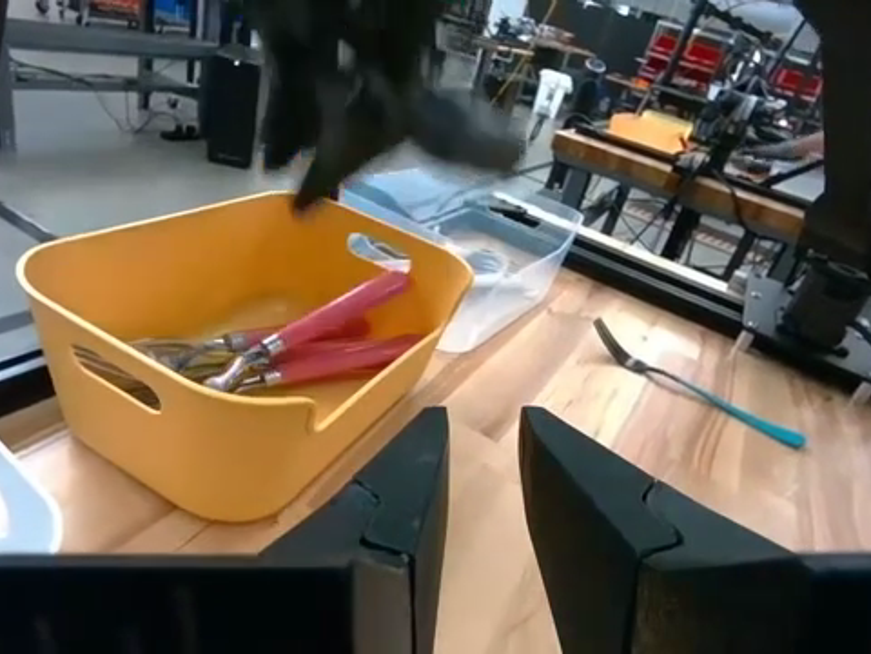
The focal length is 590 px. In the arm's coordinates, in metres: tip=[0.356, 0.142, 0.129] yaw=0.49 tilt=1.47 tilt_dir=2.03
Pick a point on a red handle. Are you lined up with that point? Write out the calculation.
Red handle: at (385, 287)
Spot straight below the gripper: below the picture
Gap right in the picture: about -0.022 m
Gap up in the picture: about 0.252 m
Picture right, in the arm's axes = (cos(yaw), sin(yaw)) = (cos(0.49), sin(0.49)) = (0.882, 0.471)
Picture up, in the arm's axes = (-sin(yaw), cos(yaw)) = (-0.471, 0.882)
Move = gap right * picture right + gap up * picture up = -0.022 * (0.882, 0.471) + 0.252 * (-0.471, 0.882) = (-0.138, 0.212) m
Target = tip + move = (0.356, 0.142) + (-0.138, 0.212) = (0.218, 0.354) m
Distance to move = sqrt((-0.138)^2 + 0.212^2) = 0.253 m
Lined up (within 0.02 m)? 0.253 >= 0.02, so no
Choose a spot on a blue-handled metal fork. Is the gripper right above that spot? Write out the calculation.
Blue-handled metal fork: at (788, 436)
Spot straight below the gripper: below the picture
Gap right in the picture: about 0.287 m
Gap up in the picture: about 0.258 m
Picture right, in the arm's axes = (cos(yaw), sin(yaw)) = (cos(0.49), sin(0.49)) = (0.882, 0.471)
Picture up, in the arm's axes = (-sin(yaw), cos(yaw)) = (-0.471, 0.882)
Move = gap right * picture right + gap up * picture up = 0.287 * (0.882, 0.471) + 0.258 * (-0.471, 0.882) = (0.132, 0.363) m
Target = tip + move = (0.356, 0.142) + (0.132, 0.363) = (0.488, 0.505) m
Distance to move = sqrt(0.132^2 + 0.363^2) = 0.386 m
Lined up (within 0.02 m)? 0.386 >= 0.02, so no
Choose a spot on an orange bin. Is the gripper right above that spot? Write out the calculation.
Orange bin: at (200, 273)
Spot straight below the gripper: below the picture
Gap right in the picture: about -0.126 m
Gap up in the picture: about 0.223 m
Picture right, in the arm's axes = (cos(yaw), sin(yaw)) = (cos(0.49), sin(0.49)) = (0.882, 0.471)
Picture up, in the arm's axes = (-sin(yaw), cos(yaw)) = (-0.471, 0.882)
Move = gap right * picture right + gap up * picture up = -0.126 * (0.882, 0.471) + 0.223 * (-0.471, 0.882) = (-0.216, 0.137) m
Target = tip + move = (0.356, 0.142) + (-0.216, 0.137) = (0.140, 0.279) m
Distance to move = sqrt((-0.216)^2 + 0.137^2) = 0.256 m
Lined up (within 0.02 m)? 0.256 >= 0.02, so no
